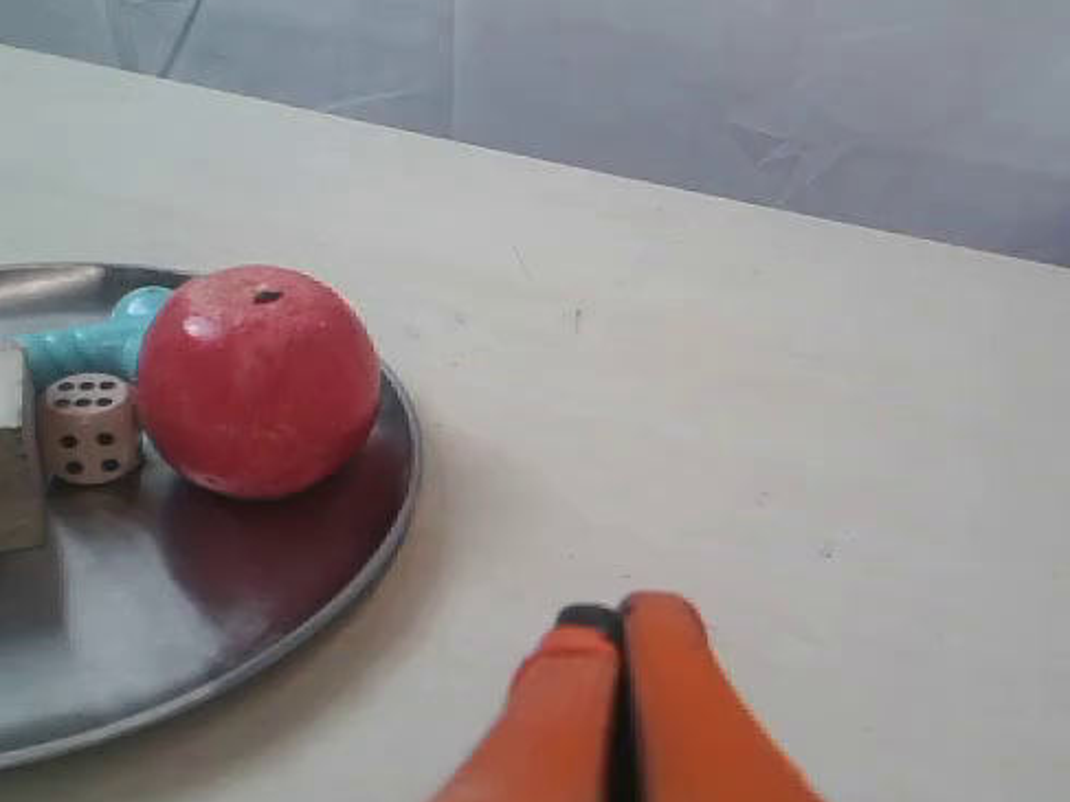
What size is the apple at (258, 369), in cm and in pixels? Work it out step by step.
Actual size ~ 8.0 cm
Edges: (258, 266), (258, 497)
Size in the image = 497 - 266 = 231 px
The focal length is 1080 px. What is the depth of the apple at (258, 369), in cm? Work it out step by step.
Distance from the camera = focal length * actual size / size in the image = 1080 * 8.0 / 231 = 37.4 cm
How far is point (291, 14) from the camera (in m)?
0.815
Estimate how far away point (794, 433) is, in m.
0.472
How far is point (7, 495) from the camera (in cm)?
34.3
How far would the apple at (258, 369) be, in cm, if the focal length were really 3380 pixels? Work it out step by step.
Distance from the camera = focal length * actual size / size in the image = 3380 * 8.0 / 231 = 117.1 cm
